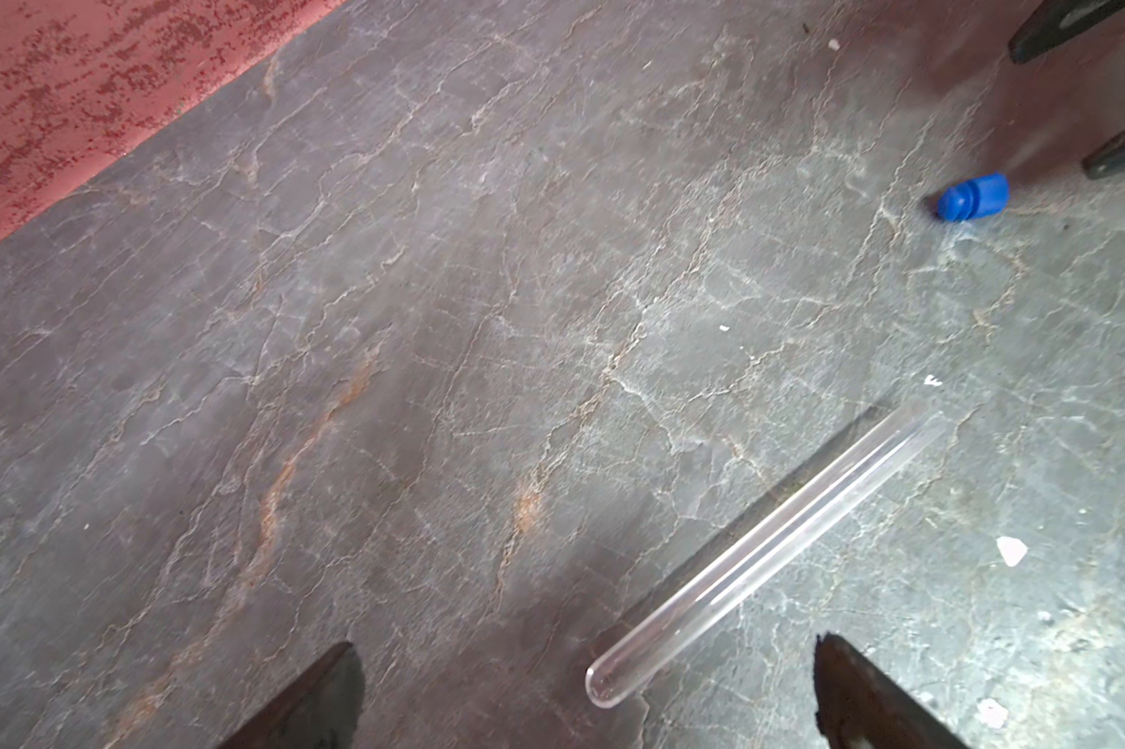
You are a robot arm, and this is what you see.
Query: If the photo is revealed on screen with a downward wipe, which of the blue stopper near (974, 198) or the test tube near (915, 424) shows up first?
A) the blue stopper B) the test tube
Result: A
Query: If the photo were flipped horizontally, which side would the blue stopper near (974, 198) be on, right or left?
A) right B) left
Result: B
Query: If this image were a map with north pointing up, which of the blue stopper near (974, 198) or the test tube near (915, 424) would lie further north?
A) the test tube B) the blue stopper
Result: B
